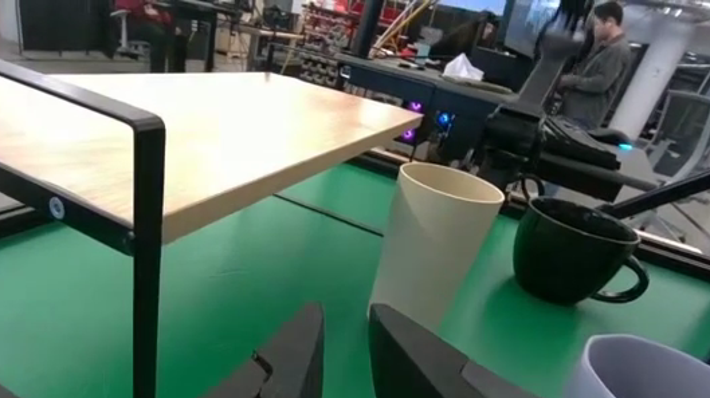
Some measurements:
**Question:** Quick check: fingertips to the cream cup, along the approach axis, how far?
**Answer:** 19.0 centimeters.

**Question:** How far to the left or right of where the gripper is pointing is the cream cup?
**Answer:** Right by 8.2 centimeters.

